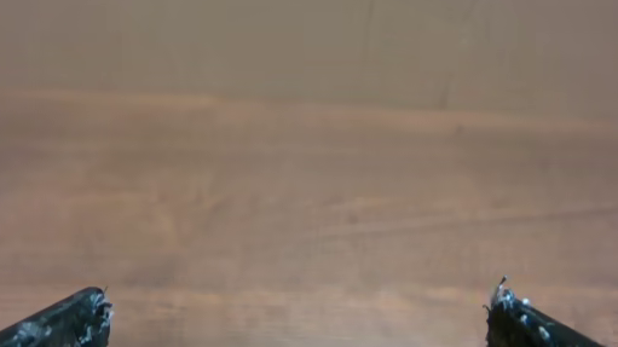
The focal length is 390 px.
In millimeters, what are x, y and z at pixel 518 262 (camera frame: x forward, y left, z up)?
(360, -192, -82)

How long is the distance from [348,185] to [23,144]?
376mm

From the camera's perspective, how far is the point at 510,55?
0.621 m

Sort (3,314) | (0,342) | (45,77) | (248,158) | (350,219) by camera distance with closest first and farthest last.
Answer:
(0,342), (3,314), (350,219), (248,158), (45,77)

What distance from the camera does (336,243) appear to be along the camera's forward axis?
1.178 ft

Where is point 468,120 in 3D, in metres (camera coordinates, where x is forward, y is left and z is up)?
(0.619, -0.251, 0.084)

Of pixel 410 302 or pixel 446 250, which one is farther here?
pixel 446 250

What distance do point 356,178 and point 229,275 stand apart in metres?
0.194

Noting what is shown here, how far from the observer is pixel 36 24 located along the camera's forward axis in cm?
53.3

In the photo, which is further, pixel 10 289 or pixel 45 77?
pixel 45 77

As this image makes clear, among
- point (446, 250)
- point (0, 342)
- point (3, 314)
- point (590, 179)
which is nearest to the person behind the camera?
point (0, 342)

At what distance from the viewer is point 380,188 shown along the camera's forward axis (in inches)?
17.26

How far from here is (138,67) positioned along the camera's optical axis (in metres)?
0.576

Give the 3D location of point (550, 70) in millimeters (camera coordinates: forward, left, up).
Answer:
(641, -395, 168)

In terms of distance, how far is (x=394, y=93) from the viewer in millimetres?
636

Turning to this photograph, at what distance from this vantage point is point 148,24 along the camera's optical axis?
54.7 cm

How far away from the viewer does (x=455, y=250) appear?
1.199 feet

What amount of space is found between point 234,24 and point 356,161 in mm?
268

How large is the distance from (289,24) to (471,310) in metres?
0.440

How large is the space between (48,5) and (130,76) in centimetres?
13.2

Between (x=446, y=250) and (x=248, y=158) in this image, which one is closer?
(x=446, y=250)

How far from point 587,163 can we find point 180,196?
0.530 m

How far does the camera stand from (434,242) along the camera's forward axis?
372mm
